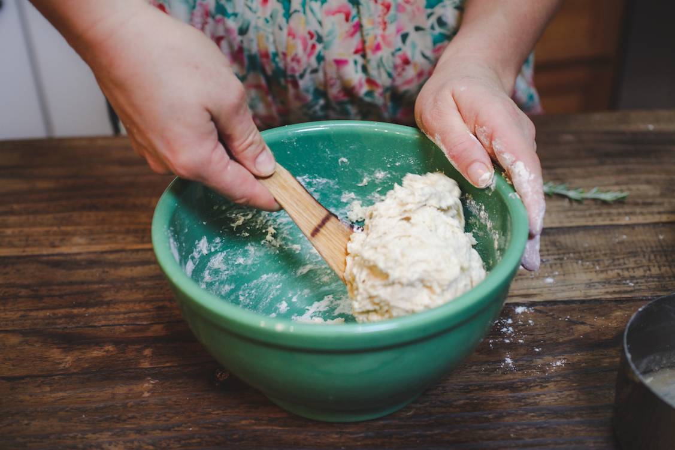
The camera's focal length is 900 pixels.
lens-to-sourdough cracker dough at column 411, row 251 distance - 56.5 cm
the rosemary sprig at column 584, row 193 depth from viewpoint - 75.9 cm
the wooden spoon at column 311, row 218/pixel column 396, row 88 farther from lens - Pixel column 396, row 88
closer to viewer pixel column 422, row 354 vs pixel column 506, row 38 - Pixel column 422, row 354
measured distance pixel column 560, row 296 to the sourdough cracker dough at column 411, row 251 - 15.1 cm
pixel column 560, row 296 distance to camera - 65.5 cm
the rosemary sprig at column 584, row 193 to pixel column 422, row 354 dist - 31.5 cm
